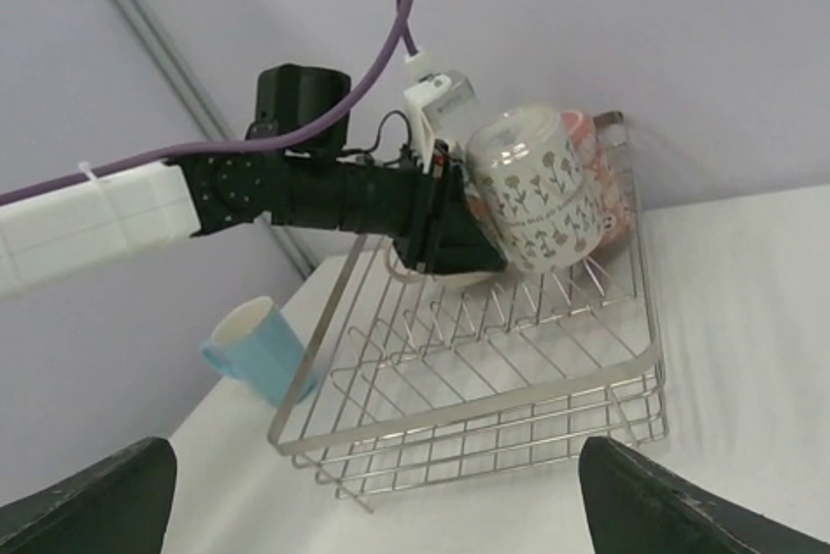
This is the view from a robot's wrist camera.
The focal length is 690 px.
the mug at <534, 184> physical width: 7.9 cm
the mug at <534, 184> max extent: 13.4 cm
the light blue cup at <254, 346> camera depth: 74.3 cm
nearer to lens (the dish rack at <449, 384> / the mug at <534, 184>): The mug
